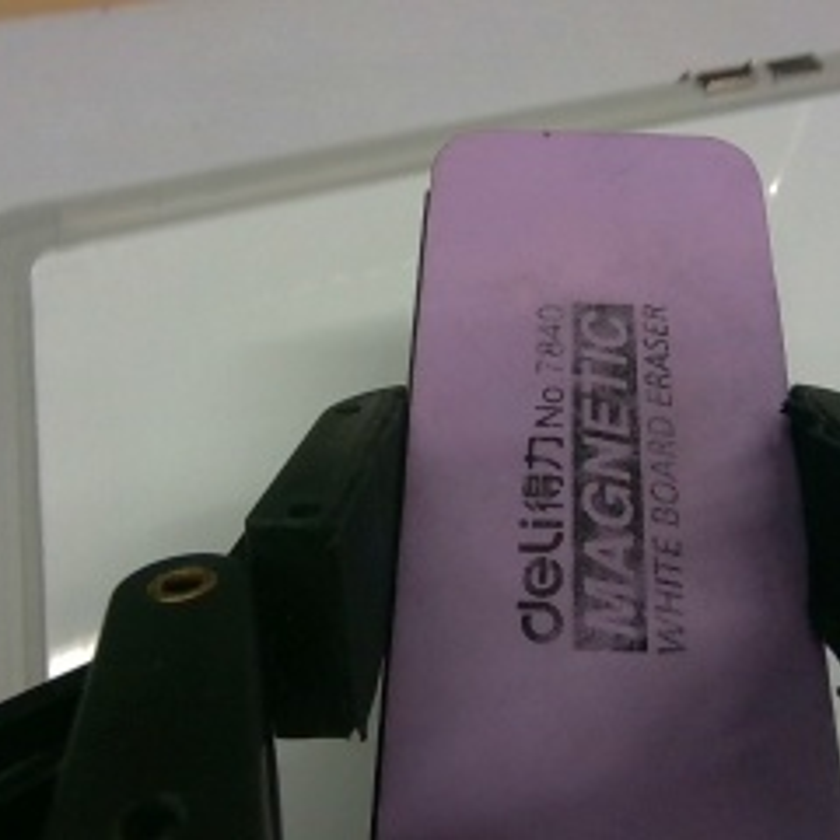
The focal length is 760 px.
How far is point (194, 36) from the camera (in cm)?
26.5
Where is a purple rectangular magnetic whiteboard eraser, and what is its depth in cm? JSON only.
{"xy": [610, 680], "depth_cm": 7.8}
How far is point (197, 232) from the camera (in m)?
0.21
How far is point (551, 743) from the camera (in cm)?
7.5
